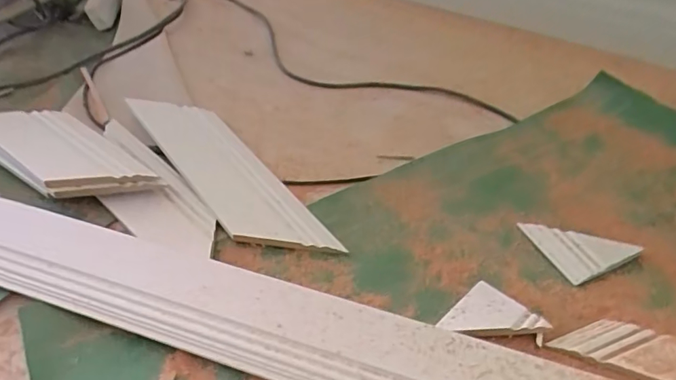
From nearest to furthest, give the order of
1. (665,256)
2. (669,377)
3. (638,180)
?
(669,377) < (665,256) < (638,180)

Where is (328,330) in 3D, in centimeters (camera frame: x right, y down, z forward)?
(-1.0, 14.0, 50.2)

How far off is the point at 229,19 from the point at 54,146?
45.7cm

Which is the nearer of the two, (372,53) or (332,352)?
(332,352)

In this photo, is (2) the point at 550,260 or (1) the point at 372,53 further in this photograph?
(1) the point at 372,53

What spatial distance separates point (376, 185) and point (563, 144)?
0.880ft

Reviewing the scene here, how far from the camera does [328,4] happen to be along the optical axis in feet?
3.337

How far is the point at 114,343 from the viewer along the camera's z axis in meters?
0.524

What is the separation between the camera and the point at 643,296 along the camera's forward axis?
0.540 m

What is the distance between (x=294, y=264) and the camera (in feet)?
1.935

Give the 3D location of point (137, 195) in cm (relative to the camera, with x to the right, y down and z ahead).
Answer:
(-25.6, 0.7, 64.3)

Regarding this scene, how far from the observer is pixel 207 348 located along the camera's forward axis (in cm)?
50.0

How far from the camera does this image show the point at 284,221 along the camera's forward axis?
617 mm

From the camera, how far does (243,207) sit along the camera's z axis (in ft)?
2.063

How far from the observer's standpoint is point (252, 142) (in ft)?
2.466

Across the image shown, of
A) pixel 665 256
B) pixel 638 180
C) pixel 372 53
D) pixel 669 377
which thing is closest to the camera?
pixel 669 377

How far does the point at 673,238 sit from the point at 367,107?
0.440 m

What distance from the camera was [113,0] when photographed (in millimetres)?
1006

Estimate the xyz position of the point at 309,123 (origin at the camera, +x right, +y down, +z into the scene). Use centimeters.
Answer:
(-4.4, -10.2, 77.0)

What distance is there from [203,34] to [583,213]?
0.770 metres

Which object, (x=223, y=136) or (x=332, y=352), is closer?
(x=332, y=352)

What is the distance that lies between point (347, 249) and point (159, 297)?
0.213 meters

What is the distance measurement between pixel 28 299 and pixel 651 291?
0.676 m
